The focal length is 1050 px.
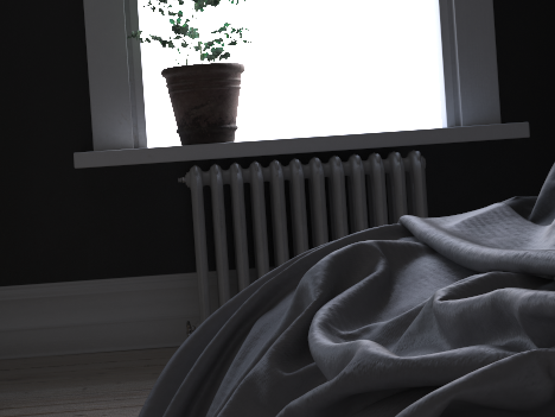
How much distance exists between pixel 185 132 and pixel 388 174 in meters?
0.91

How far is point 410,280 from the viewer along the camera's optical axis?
1790mm

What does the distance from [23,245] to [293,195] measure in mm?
1265

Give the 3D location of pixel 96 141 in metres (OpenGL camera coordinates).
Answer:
(-0.81, 0.30, -4.64)

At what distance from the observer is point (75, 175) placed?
15.7 feet

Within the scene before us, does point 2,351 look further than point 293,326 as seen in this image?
Yes

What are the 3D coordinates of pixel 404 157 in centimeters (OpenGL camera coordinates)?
(59, 24, -492)

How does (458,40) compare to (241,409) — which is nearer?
(241,409)

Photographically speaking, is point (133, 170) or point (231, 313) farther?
point (133, 170)

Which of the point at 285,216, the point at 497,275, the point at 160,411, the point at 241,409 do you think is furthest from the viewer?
the point at 285,216

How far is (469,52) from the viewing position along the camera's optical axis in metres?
4.77

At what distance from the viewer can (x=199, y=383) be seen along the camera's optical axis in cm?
210

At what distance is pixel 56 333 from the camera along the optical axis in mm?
4768

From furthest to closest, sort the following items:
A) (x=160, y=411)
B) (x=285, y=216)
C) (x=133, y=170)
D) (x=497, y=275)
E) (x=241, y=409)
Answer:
(x=133, y=170), (x=285, y=216), (x=160, y=411), (x=241, y=409), (x=497, y=275)

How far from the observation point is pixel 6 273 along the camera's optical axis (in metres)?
4.77

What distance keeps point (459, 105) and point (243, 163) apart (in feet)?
3.33

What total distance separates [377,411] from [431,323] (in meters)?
0.22

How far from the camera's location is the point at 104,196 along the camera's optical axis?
15.7 feet

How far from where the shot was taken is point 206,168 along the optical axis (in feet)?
15.8

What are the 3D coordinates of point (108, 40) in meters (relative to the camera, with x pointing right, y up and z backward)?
(-0.75, 0.74, -4.62)

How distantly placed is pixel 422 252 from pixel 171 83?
9.16ft

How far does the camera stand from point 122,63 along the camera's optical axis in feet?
15.2

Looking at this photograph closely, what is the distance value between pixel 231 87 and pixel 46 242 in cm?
112
